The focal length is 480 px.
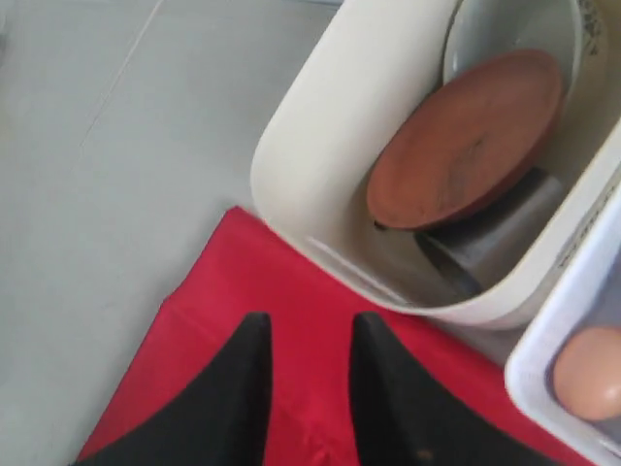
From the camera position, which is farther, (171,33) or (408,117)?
(171,33)

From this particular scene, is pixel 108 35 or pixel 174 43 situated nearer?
pixel 174 43

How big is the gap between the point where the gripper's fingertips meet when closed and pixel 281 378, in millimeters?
296

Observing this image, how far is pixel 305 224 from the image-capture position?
1.036 ft

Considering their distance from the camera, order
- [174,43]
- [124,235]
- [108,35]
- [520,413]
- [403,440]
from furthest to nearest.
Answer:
[108,35] → [174,43] → [124,235] → [520,413] → [403,440]

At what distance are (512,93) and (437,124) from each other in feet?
0.193

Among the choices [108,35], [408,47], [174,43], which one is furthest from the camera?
[108,35]

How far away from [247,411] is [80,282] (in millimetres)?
595

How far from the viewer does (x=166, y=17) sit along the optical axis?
0.699 meters

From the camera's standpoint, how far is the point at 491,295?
208 mm

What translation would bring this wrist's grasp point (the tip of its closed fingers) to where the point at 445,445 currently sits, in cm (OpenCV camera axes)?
(1.7, -0.2, -5.5)

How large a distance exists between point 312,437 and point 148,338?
204mm

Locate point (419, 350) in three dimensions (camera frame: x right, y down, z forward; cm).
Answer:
(7.8, 9.6, 33.8)

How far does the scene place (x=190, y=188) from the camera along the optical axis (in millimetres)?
553

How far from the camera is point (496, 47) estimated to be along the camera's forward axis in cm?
36.4

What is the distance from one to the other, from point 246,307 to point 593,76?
1.048 ft

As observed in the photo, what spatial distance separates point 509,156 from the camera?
0.263 metres

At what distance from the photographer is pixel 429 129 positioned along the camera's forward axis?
34.9 cm

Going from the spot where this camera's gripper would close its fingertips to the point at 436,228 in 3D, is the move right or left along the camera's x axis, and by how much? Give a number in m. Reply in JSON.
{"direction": "right", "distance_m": 0.074}

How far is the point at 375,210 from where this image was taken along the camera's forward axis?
33.3 centimetres

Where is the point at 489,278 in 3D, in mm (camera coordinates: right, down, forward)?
(100, 35, 264)

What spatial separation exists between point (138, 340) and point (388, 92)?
371 millimetres

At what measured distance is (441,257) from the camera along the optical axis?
0.290 meters

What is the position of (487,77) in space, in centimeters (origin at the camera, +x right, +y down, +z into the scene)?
(12.2, -9.3, 32.9)

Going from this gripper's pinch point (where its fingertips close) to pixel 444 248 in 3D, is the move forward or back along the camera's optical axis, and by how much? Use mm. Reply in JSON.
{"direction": "forward", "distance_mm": 157}

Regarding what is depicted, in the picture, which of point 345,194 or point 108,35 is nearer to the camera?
point 345,194

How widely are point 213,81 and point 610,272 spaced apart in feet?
1.547
